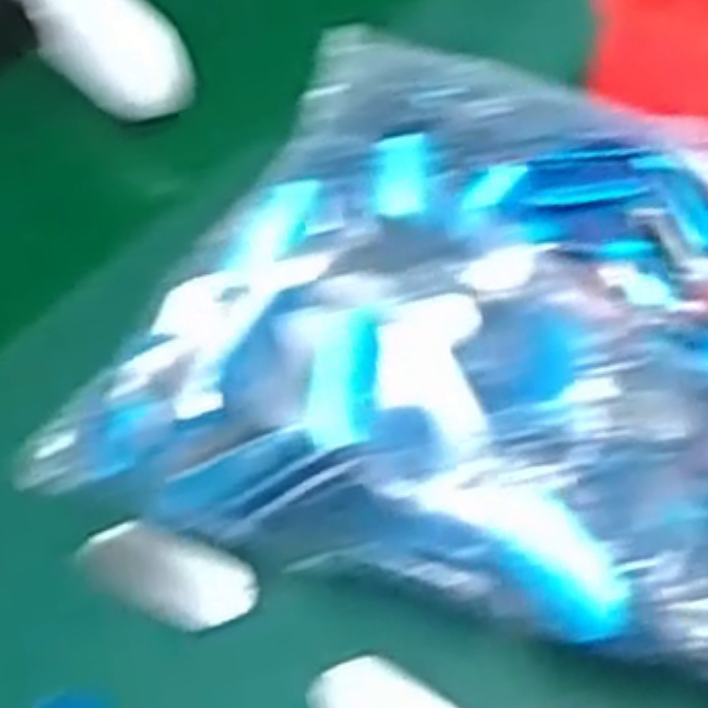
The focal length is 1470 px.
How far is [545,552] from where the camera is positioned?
0.50 metres

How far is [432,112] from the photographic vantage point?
636mm

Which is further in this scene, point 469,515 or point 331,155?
point 331,155

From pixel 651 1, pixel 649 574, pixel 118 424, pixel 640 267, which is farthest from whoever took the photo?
pixel 651 1

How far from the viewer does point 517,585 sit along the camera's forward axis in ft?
1.64

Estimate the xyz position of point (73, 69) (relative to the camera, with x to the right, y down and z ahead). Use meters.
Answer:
(-0.130, -0.133, 0.688)

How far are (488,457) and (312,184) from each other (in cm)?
15.6

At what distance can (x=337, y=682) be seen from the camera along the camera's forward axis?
496mm

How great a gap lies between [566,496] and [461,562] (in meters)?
0.04

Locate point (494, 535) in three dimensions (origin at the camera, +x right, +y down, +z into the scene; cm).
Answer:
(4.8, 6.2, 50.3)

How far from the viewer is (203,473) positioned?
528 mm

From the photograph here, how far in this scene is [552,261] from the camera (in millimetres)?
617

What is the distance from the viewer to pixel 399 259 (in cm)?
57.2

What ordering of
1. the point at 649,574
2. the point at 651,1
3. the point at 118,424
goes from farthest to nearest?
the point at 651,1 → the point at 118,424 → the point at 649,574

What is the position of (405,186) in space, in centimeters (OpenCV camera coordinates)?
(2.2, -7.0, 61.5)

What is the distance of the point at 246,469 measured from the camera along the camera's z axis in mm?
523

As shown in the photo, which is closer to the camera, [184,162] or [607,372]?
[607,372]

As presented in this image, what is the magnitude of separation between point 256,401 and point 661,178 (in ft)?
0.74

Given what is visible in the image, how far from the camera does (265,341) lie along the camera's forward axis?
0.53 metres

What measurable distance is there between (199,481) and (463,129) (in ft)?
0.67

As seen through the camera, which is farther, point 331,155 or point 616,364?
point 331,155

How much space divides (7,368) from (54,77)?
0.18m

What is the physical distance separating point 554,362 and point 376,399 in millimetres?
71
